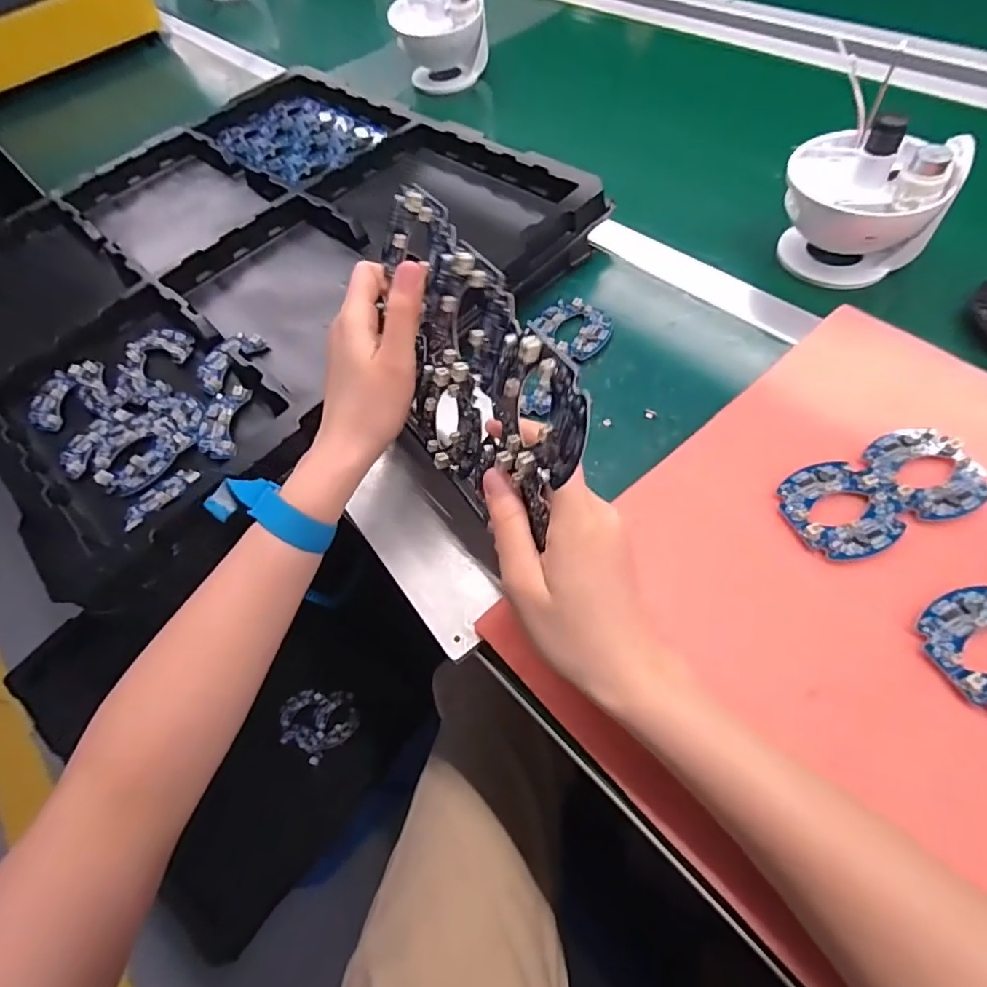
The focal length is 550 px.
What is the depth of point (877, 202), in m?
0.411
